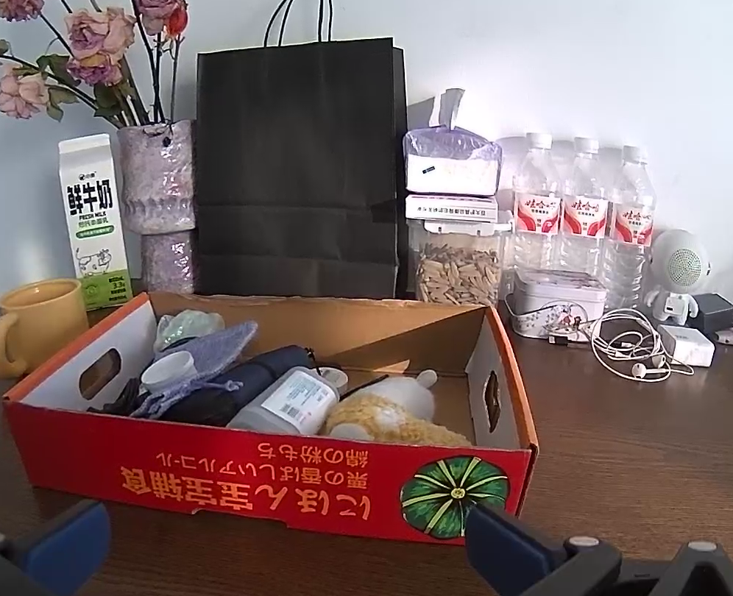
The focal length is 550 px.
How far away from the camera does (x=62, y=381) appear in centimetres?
35.7

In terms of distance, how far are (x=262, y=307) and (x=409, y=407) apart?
0.198m

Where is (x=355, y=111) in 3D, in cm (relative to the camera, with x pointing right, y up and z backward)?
(-0.8, 21.3, -60.0)

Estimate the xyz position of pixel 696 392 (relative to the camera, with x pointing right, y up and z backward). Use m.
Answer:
(0.343, -0.082, -0.485)

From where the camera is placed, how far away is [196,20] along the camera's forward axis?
0.692 metres

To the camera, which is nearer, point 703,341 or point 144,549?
point 144,549

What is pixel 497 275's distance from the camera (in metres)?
0.616

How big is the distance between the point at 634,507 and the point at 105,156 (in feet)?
2.257

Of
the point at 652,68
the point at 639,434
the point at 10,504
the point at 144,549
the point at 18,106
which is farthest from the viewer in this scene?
the point at 652,68

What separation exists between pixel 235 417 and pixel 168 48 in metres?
0.628

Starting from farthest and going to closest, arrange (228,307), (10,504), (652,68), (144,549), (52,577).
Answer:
(652,68), (228,307), (10,504), (144,549), (52,577)

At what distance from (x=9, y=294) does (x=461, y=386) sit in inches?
18.91

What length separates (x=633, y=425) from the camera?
425 mm

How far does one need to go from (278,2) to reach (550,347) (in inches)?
22.04

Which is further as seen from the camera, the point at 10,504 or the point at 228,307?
the point at 228,307

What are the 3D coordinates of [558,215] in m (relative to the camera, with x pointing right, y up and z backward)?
(0.238, 0.106, -0.648)

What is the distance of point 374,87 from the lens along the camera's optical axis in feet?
1.905

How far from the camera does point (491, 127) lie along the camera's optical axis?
2.211 ft

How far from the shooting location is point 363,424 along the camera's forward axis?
313 millimetres

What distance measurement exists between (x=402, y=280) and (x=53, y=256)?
635mm

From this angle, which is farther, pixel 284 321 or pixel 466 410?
pixel 284 321

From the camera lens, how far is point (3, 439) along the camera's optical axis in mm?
373

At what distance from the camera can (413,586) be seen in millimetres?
263
